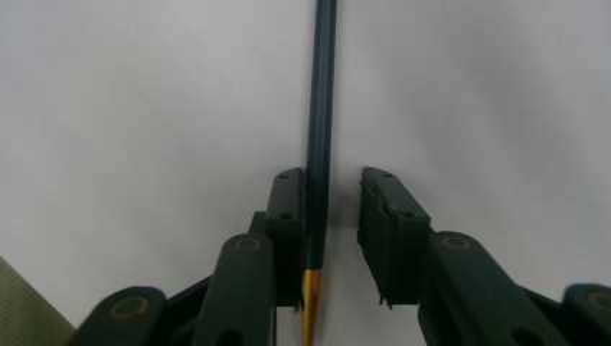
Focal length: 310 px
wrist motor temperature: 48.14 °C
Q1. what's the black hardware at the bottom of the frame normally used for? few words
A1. grasping and holding objects

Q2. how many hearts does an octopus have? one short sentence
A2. An octopus has three hearts.

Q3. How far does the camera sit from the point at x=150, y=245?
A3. 115 mm

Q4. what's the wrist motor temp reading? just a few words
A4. 48.14 °C

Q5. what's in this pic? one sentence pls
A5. Two black gripper jaws are on either side of a thin dark stick with a gold-coloured end, over a plain pale surface.

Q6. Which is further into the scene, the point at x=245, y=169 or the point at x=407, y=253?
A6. the point at x=245, y=169

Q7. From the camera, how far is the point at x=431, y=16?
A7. 93 mm

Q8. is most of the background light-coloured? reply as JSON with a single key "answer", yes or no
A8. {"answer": "yes"}

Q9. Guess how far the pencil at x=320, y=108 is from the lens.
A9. 99 mm

